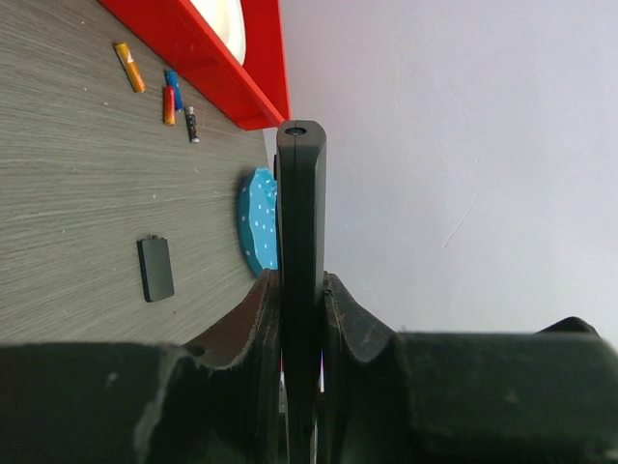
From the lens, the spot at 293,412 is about 5.0 inches away.
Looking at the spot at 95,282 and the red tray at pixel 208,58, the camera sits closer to the spot at 95,282.
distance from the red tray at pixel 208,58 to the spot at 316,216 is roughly 14.6 inches
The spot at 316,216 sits 3.8 inches from the camera.
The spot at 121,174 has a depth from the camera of 12.8 inches.
